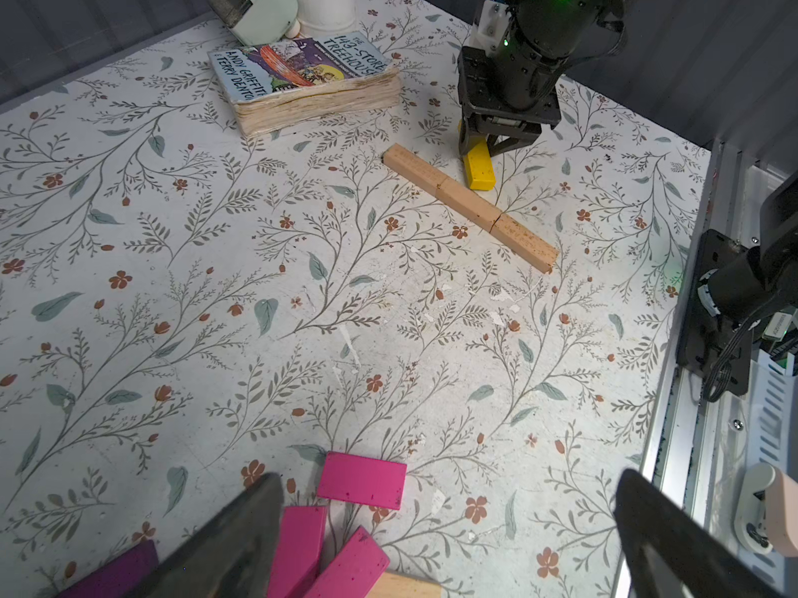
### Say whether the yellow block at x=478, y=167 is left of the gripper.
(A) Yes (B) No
(B) No

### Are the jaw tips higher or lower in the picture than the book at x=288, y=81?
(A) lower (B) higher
(A) lower

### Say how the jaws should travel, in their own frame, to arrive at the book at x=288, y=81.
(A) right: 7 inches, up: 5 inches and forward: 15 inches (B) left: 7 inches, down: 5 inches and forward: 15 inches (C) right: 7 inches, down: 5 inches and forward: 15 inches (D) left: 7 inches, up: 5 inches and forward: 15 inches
(D) left: 7 inches, up: 5 inches and forward: 15 inches

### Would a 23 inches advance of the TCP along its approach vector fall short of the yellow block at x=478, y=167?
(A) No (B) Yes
(A) No

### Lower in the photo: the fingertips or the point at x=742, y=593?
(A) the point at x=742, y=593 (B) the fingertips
(A) the point at x=742, y=593

